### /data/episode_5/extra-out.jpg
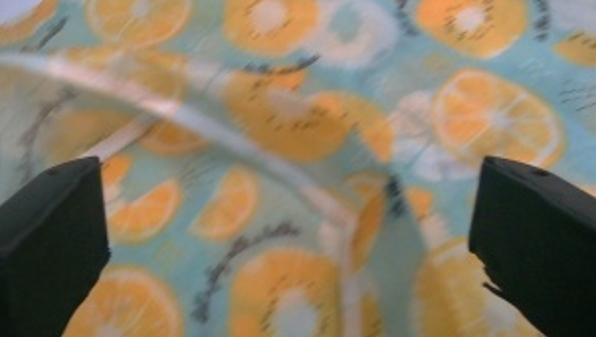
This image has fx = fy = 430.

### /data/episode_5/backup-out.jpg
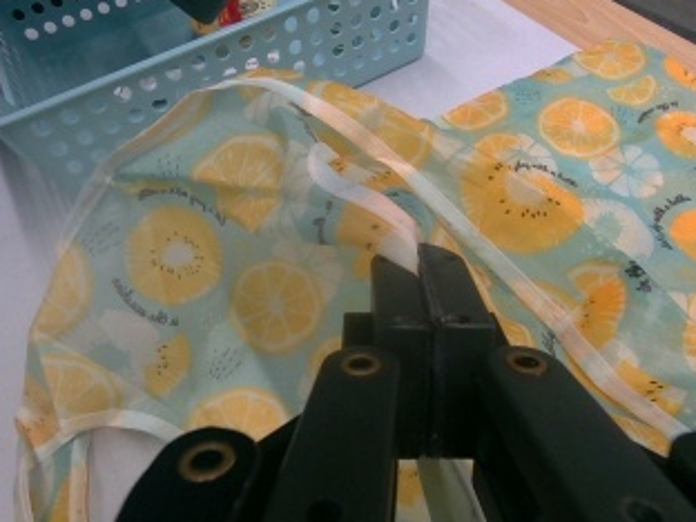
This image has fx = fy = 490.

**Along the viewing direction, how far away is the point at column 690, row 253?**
0.252 meters

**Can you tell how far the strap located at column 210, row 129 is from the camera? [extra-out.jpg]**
0.181 meters

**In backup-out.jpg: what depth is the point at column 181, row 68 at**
0.273 meters

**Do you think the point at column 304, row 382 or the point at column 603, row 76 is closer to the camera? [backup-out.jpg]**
the point at column 304, row 382

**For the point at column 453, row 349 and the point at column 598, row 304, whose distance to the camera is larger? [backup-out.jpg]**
the point at column 598, row 304

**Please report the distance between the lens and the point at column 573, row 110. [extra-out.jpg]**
0.188 meters

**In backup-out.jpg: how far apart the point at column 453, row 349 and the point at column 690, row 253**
0.241 meters

